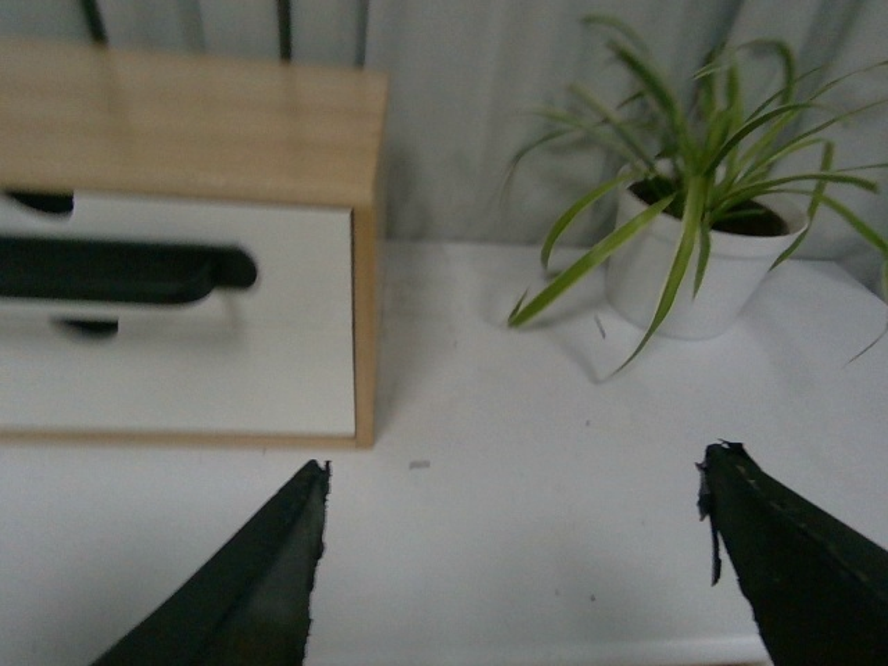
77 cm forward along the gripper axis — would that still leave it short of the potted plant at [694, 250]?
nope

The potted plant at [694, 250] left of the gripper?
nope

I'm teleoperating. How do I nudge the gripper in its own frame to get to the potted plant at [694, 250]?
20.4 cm to the right, 9.9 cm down and 36.9 cm forward

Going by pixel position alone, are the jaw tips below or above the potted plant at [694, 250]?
below

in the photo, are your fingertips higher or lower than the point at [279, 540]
higher

